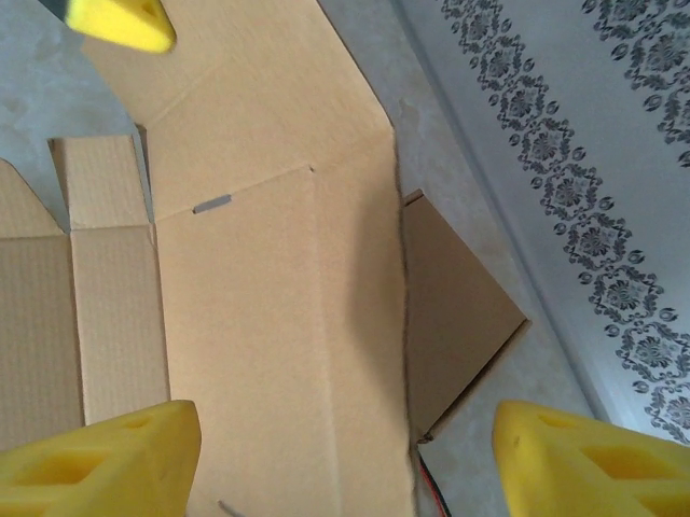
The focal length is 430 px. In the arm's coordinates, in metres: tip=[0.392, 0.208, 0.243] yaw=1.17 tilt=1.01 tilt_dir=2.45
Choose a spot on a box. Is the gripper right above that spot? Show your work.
Box: at (252, 304)
Going straight down, the gripper lands at: (236, 457)
Gap right in the image ≈ -0.009 m (measured in the arm's xy plane; from this camera angle, the point appears right of the landing spot)
Gap up in the image ≈ 0.055 m
Image right, in the arm's axes = (cos(yaw), sin(yaw)) = (cos(1.17), sin(1.17)) = (0.390, 0.921)
Image up, in the arm's axes = (-sin(yaw), cos(yaw)) = (-0.921, 0.390)
Move = gap right × image right + gap up × image up = -0.009 × (0.390, 0.921) + 0.055 × (-0.921, 0.390) = (-0.054, 0.013) m
Goal = tip + move = (0.392, 0.208) + (-0.054, 0.013) = (0.338, 0.221) m
Length of the move = √((-0.054)² + 0.013²) = 0.056 m
Lined up (within 0.02 m)? 0.056 ≥ 0.02, so no
